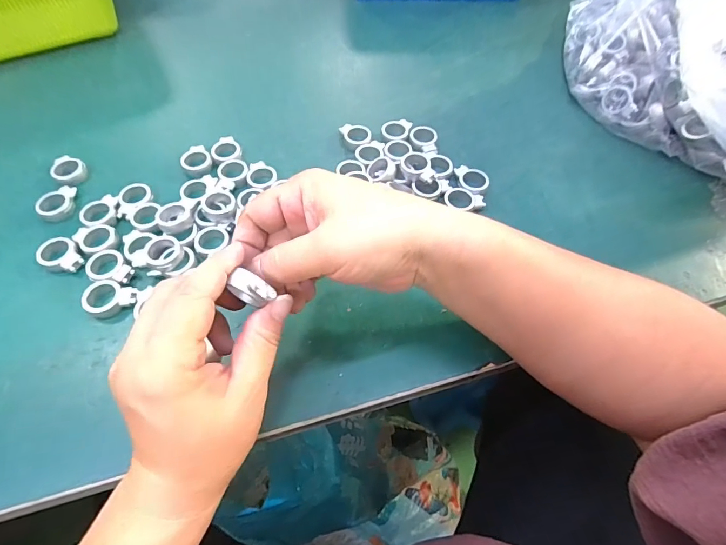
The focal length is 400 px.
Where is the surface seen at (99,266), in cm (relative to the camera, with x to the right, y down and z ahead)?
(-19.5, -0.4, 29.6)

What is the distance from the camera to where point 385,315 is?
285mm

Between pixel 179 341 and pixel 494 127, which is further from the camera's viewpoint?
pixel 494 127

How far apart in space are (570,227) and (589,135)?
0.406 feet

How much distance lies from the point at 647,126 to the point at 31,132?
1.875 feet

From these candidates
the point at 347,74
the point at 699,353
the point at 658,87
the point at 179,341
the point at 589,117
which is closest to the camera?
the point at 179,341

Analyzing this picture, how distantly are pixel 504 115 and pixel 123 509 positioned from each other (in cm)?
42.6

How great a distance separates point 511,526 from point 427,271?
277 mm

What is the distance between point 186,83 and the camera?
431 mm

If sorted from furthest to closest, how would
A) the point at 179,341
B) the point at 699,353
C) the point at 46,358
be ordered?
the point at 46,358 > the point at 699,353 > the point at 179,341

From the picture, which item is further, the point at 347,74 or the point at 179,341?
the point at 347,74

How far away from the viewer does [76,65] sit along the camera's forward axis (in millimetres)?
445

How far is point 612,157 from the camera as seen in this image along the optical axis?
375 millimetres

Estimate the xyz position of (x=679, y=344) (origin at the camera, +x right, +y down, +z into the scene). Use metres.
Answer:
(0.164, 0.037, 0.208)

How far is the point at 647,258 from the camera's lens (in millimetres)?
314

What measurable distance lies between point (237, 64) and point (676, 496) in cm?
52.2

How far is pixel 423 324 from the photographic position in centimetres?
28.0

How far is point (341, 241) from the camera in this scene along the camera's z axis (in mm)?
191

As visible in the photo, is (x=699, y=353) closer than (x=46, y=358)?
Yes

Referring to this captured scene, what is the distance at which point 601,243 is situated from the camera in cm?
31.8

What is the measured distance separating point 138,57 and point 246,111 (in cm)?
16.4

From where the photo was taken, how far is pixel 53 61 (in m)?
0.449

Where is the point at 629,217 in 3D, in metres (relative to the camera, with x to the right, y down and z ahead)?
(0.224, -0.046, 0.336)
